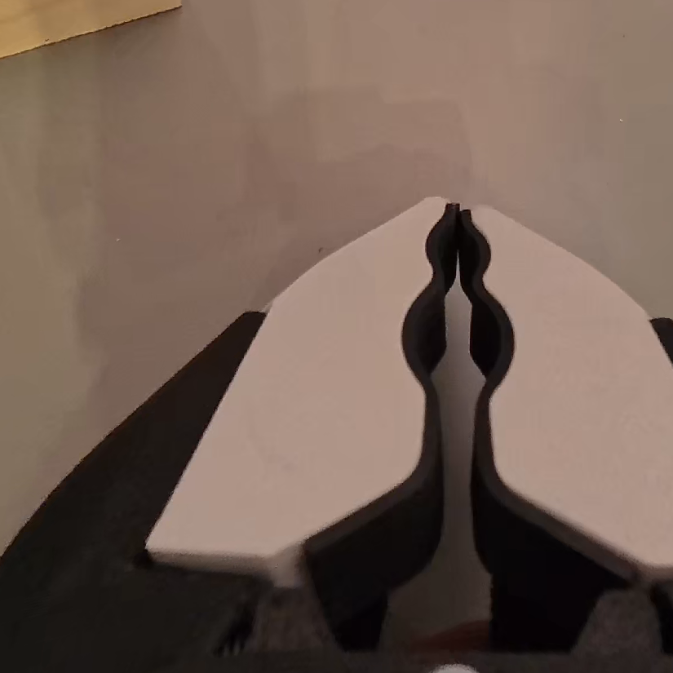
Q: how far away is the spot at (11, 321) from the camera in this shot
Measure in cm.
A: 15.2 cm
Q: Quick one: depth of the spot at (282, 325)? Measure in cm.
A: 9.7 cm
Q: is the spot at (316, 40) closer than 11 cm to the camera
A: No
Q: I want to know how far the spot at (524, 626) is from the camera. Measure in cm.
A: 14.4 cm
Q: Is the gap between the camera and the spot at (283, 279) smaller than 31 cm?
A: Yes
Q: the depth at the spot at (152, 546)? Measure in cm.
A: 7.3 cm
